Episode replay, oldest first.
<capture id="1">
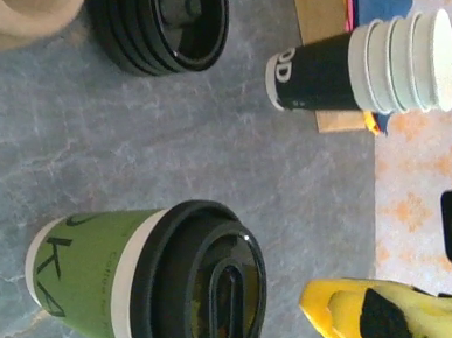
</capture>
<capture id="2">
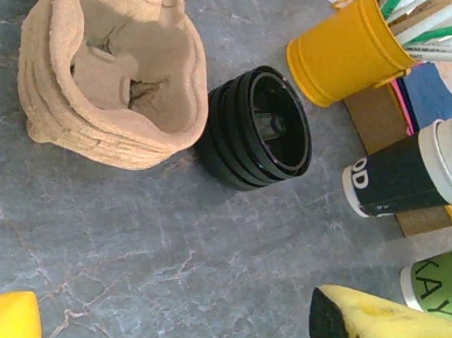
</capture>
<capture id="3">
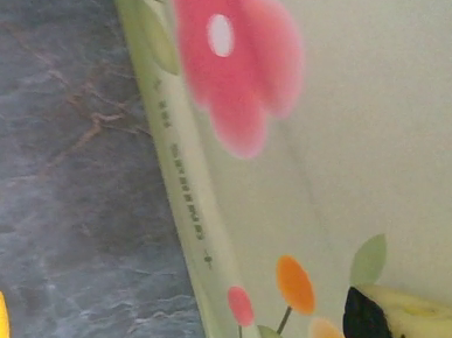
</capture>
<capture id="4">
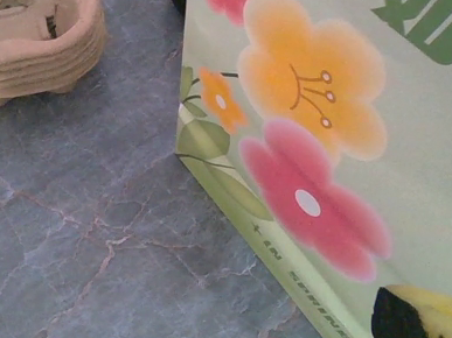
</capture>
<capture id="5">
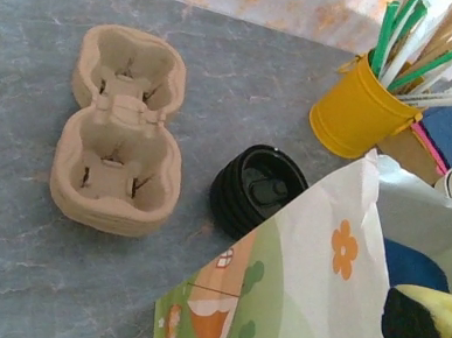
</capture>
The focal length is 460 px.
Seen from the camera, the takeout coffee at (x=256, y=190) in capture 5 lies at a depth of 45.9 centimeters.
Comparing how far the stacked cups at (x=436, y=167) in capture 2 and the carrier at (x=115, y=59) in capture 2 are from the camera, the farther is the stacked cups.
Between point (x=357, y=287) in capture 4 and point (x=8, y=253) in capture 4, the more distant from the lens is point (x=8, y=253) in capture 4.
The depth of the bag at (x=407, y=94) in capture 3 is 8.2 centimeters.
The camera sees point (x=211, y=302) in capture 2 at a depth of 33.4 centimeters.
